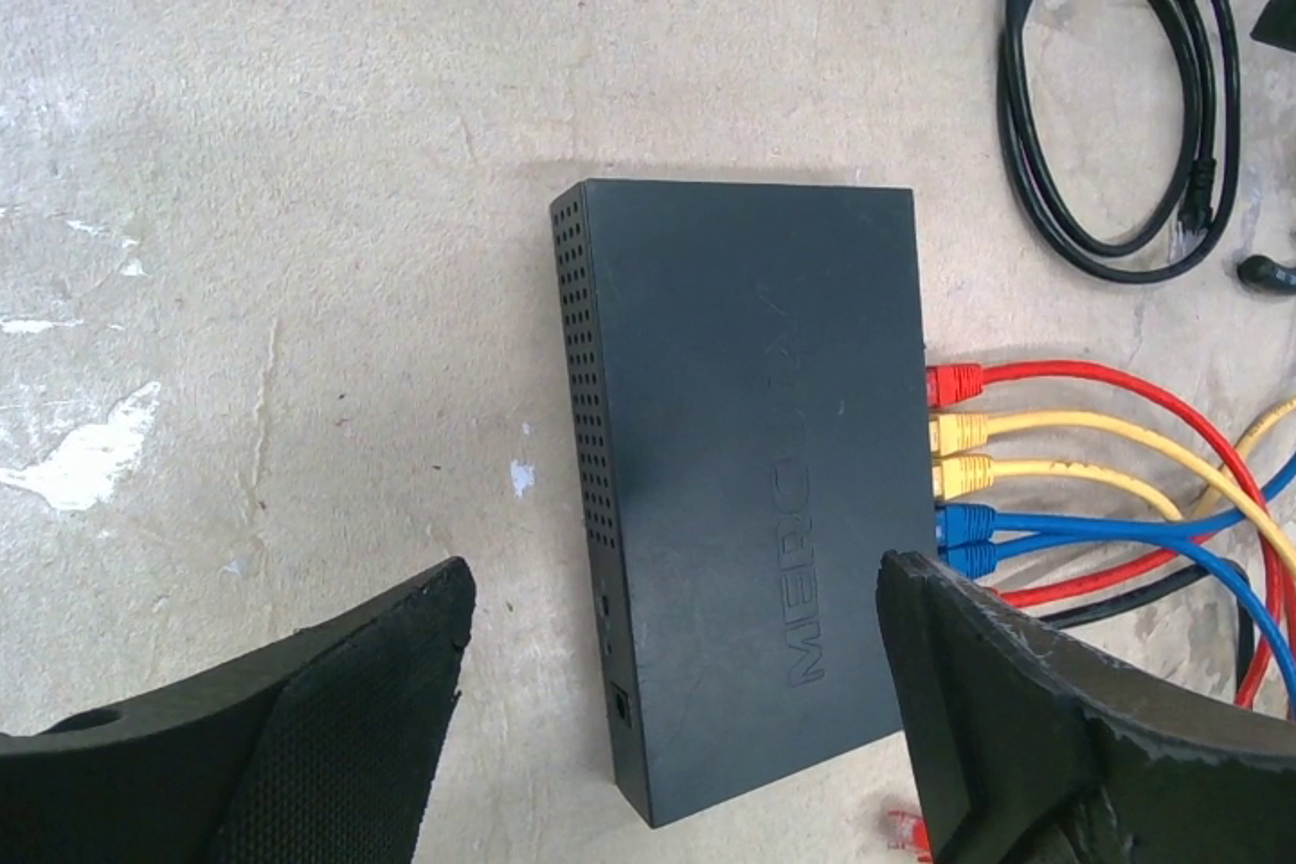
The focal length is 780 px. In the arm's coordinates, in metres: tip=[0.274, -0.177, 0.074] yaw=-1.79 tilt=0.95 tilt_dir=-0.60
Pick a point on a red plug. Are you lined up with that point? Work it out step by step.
Red plug: pixel (954, 382)
Where the gripper would land, going straight down: (615, 541)
Gap right in the image ≈ 0.113 m
Gap up in the image ≈ 0.044 m
Image right, in the arm's axes = (cos(yaw), sin(yaw)) = (cos(-1.79), sin(-1.79)) = (-0.217, -0.976)
Image up, in the arm's axes = (-sin(yaw), cos(yaw)) = (0.976, -0.217)
Move = gap right × image right + gap up × image up = 0.113 × (-0.217, -0.976) + 0.044 × (0.976, -0.217) = (0.018, -0.120) m
New position = tip + move = (0.274, -0.177) + (0.018, -0.120) = (0.292, -0.297) m
Length of the move = √(0.018² + (-0.120)²) = 0.121 m
Lined up (within 0.02 m)? 0.121 ≥ 0.02, so no
